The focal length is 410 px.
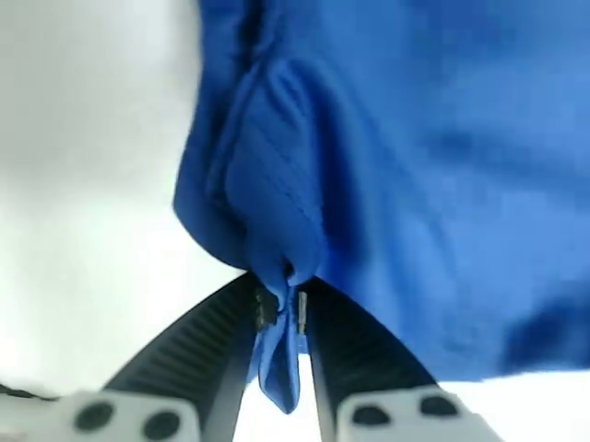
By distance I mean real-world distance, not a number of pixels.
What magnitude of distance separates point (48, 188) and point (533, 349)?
18.0 cm

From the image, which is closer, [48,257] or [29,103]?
[29,103]

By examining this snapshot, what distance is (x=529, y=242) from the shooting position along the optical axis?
134 mm

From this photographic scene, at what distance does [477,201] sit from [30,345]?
18.7 cm

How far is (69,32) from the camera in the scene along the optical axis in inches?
4.51

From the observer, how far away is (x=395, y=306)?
0.491 feet

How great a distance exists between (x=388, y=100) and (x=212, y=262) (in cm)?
8.2

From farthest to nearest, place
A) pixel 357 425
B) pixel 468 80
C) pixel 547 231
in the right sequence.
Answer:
pixel 547 231 > pixel 468 80 > pixel 357 425

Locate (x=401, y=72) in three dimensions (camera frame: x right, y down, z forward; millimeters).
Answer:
(26, -39, 110)

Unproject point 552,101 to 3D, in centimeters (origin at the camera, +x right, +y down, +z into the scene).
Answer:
(6.6, -3.2, 11.1)

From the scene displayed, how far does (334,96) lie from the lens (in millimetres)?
114

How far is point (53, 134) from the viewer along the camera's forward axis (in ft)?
0.43

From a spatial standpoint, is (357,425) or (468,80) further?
(468,80)

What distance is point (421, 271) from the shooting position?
142 millimetres

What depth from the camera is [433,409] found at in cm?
7.5

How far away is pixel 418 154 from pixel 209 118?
6.2 centimetres

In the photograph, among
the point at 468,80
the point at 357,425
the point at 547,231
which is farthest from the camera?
the point at 547,231

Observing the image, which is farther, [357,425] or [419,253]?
[419,253]

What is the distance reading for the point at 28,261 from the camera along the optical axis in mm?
156

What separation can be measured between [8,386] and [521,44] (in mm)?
242

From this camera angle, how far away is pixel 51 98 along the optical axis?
0.12m

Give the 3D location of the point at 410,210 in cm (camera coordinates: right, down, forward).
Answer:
(3.4, -0.3, 13.1)

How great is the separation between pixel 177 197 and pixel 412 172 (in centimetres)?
7.5
